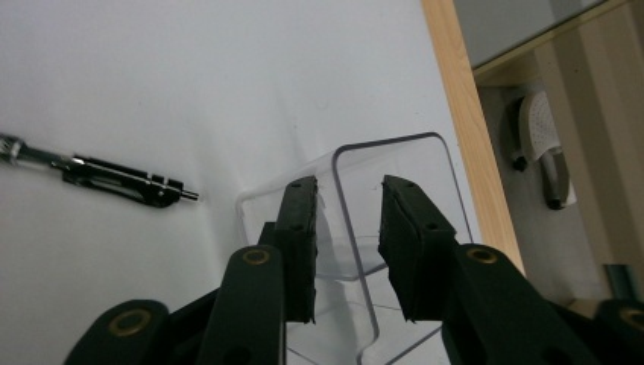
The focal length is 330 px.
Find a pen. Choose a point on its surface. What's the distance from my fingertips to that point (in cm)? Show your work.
Where the fingertips would meet: at (347, 201), depth ≈ 11.2 cm
Pen: at (114, 177), depth ≈ 15.3 cm
Ahead = object depth - fingertip depth = 15.3 - 11.2 = 4.1 cm
Right of the fingertips ≈ -10.5 cm
Down from the fingertips ≈ -0.9 cm
Straight-line distance = √(ahead² + right² + down²) = √(4.1² + (-10.5)² + (-0.9)²) = 11.3 cm
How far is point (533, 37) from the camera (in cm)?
114.8
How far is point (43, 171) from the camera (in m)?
0.146
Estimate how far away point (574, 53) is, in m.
1.071
